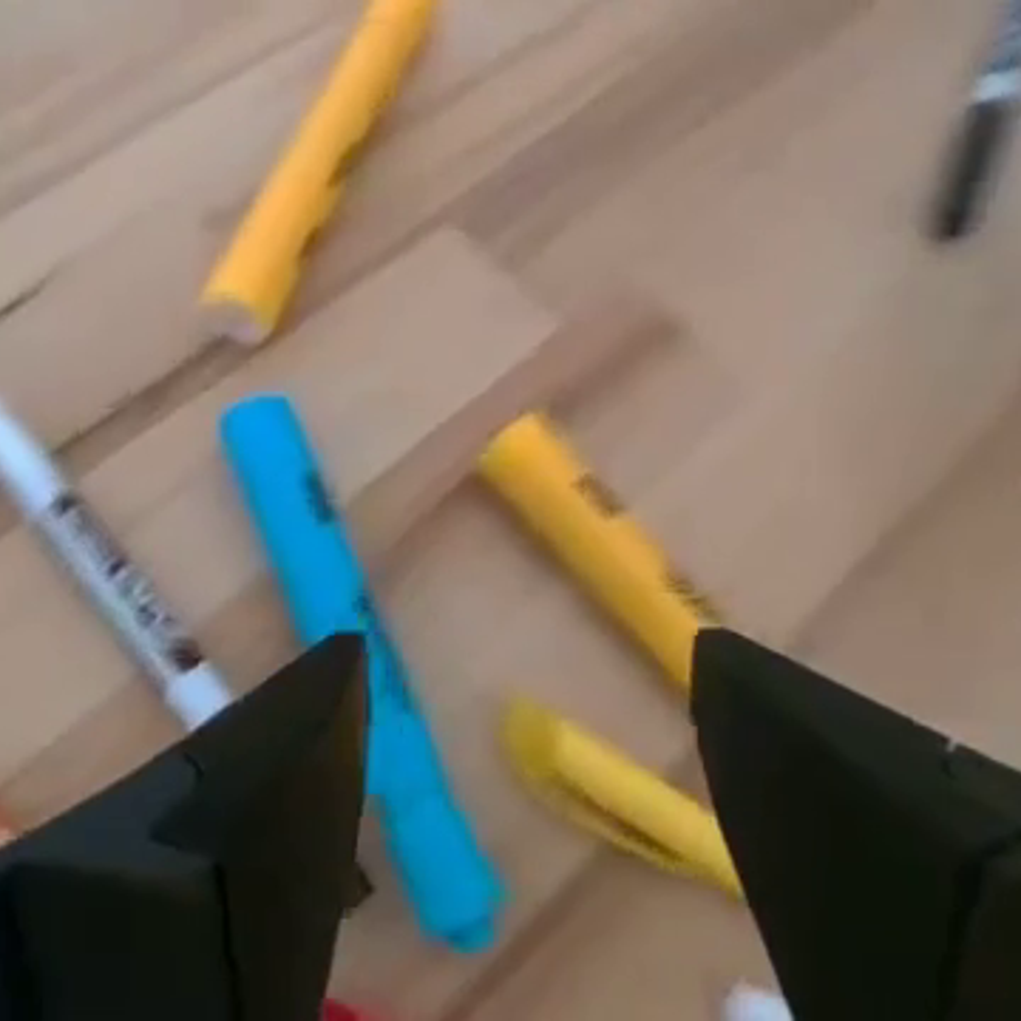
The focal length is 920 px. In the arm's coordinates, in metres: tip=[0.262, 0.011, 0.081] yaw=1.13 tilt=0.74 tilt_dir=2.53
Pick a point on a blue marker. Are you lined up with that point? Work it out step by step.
Blue marker: pixel (412, 778)
Where the gripper would land if it went straight down: (444, 764)
Gap right in the image ≈ -0.006 m
Gap up in the image ≈ -0.003 m
Image right, in the arm's axes = (cos(yaw), sin(yaw)) = (cos(1.13), sin(1.13)) = (0.427, 0.904)
Image up, in the arm's axes = (-sin(yaw), cos(yaw)) = (-0.904, 0.427)
Move = gap right * image right + gap up * image up = -0.006 * (0.427, 0.904) + (-0.003) * (-0.904, 0.427) = (0.000, -0.007) m
New position = tip + move = (0.262, 0.011) + (0.000, -0.007) = (0.262, 0.004) m
Distance to move = sqrt(0.000^2 + (-0.007)^2) = 0.007 m
Lined up (within 0.02 m)? 0.007 < 0.02, so yes
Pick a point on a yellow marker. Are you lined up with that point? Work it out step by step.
Yellow marker: pixel (625, 795)
Where the gripper would land if it went straight down: (444, 764)
Gap right in the image ≈ 0.038 m
Gap up in the image ≈ -0.005 m
Image right, in the arm's axes = (cos(yaw), sin(yaw)) = (cos(1.13), sin(1.13)) = (0.427, 0.904)
Image up, in the arm's axes = (-sin(yaw), cos(yaw)) = (-0.904, 0.427)
Move = gap right * image right + gap up * image up = 0.038 * (0.427, 0.904) + (-0.005) * (-0.904, 0.427) = (0.021, 0.032) m
New position = tip + move = (0.262, 0.011) + (0.021, 0.032) = (0.283, 0.043) m
Distance to move = sqrt(0.021^2 + 0.032^2) = 0.038 m
Lined up (within 0.02 m)? 0.038 >= 0.02, so no
